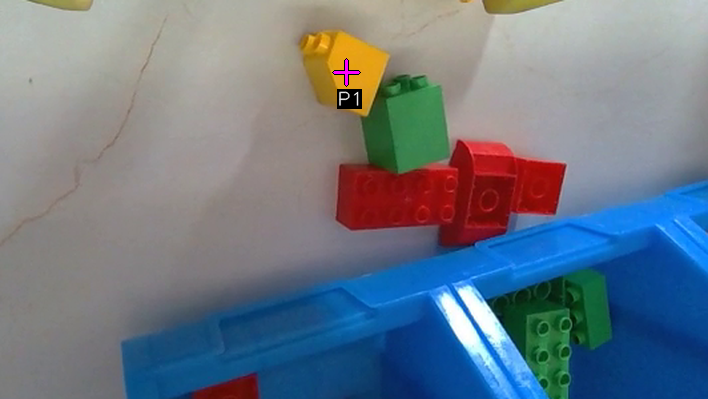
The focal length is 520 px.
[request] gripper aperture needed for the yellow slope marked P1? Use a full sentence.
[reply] For the yellow slope marked P1, the width is 4.0 cm.
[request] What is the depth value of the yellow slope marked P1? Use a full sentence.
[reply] In camera coordinates, the yellow slope marked P1 has a depth of 23.9 cm.
